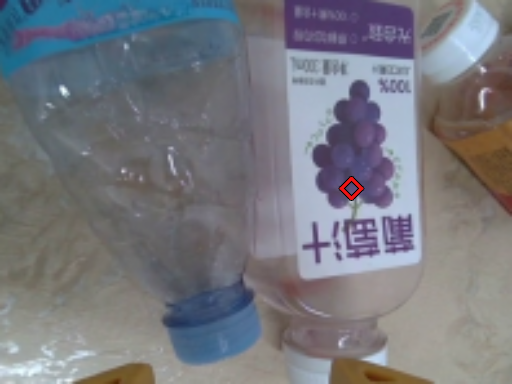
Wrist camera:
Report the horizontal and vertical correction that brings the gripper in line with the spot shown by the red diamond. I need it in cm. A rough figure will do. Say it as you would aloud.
four centimetres to the right, three centimetres up
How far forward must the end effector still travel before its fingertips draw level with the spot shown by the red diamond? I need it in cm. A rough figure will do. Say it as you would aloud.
six centimetres
